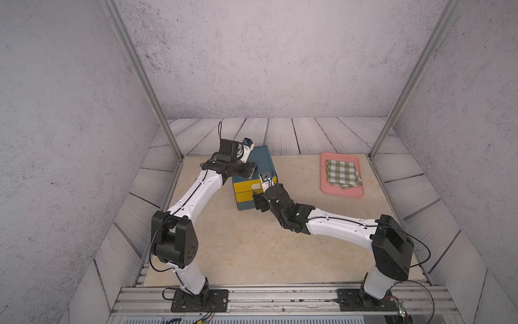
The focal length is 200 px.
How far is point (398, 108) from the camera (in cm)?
100.1
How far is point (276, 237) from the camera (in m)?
0.910
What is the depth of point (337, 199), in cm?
103.8
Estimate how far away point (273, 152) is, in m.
1.261
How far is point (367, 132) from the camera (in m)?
1.157
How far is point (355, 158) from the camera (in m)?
1.217
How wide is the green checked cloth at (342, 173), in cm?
17.7
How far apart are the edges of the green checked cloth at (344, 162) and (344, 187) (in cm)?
16.5
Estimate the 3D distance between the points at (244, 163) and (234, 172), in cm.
7.4
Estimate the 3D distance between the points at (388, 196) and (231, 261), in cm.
87.8
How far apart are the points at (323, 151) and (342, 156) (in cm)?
12.0
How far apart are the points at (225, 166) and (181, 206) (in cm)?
18.2
